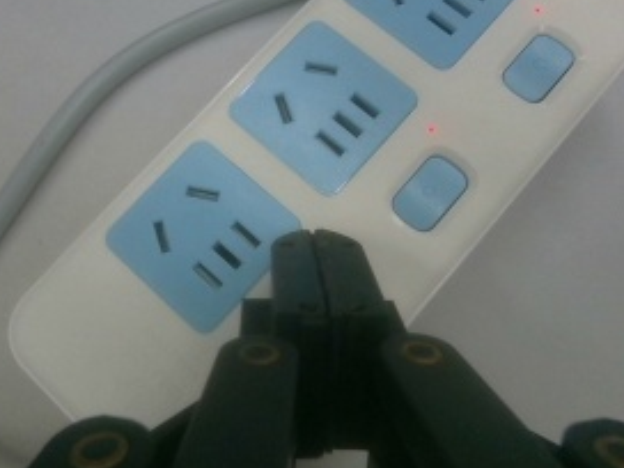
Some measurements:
[request] Report the depth value at the small blue switch near (542, 60). Report lengths in inches. Just the number.
[reply] 4.7
[request] Jaw opening for the small blue switch near (542, 60) (inches)? Just the number.
[reply] 0.4
